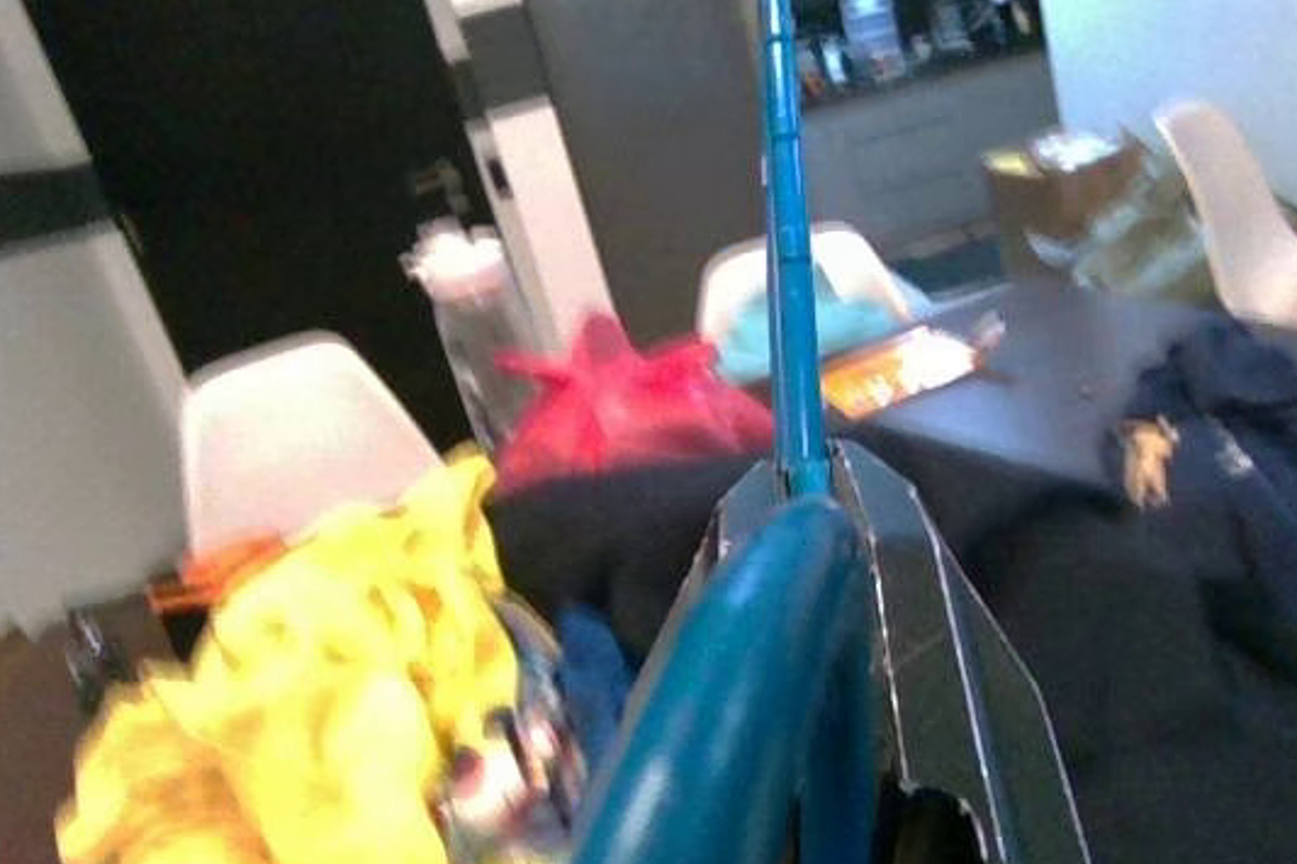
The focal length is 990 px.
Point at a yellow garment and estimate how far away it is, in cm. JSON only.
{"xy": [259, 780], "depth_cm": 32.9}
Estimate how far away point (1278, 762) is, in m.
0.312
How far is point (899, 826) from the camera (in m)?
0.065
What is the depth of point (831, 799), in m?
0.065
